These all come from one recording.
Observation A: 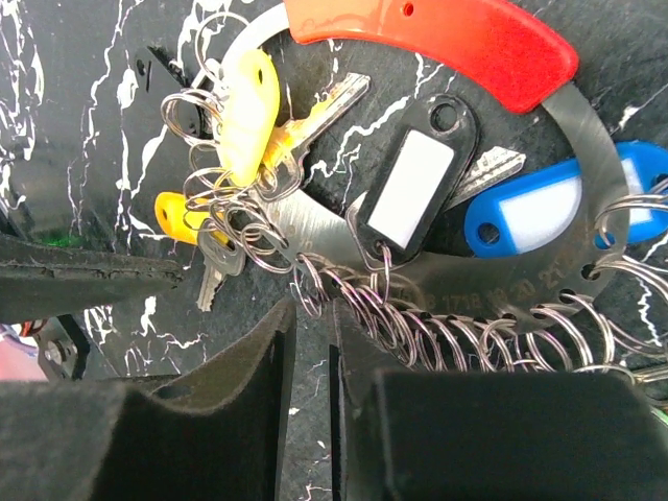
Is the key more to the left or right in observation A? left
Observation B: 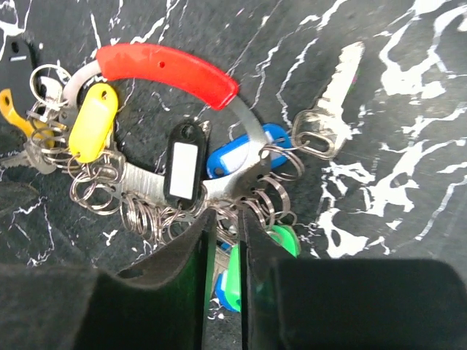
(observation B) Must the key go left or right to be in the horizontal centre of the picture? left
